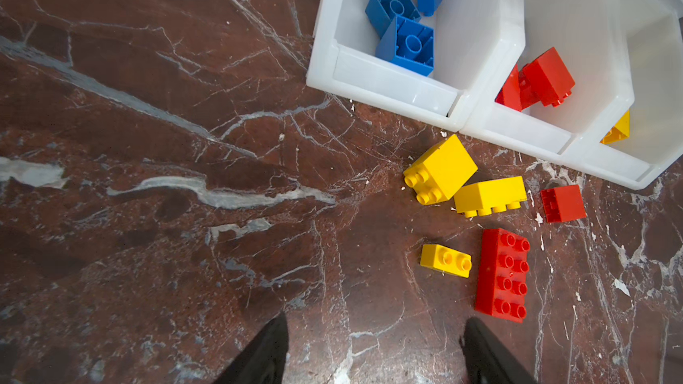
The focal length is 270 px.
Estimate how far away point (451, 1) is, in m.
0.243
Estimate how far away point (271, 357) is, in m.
0.081
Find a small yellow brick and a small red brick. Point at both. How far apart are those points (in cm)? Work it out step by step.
Small yellow brick: at (446, 260), depth ~ 19.7 cm
Small red brick: at (563, 203), depth ~ 26.3 cm
Difference across the image ~ 13.6 cm
Depth difference = 26.3 - 19.7 = 6.6 cm
Straight-line distance = sqrt(difference across the image**2 + depth difference**2) = sqrt(13.6**2 + 6.6**2) = 15.1 cm
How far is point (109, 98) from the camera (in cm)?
15.7
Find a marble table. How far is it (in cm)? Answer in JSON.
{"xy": [158, 149], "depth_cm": 16.1}
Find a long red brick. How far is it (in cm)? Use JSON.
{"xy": [502, 275], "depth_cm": 21.6}
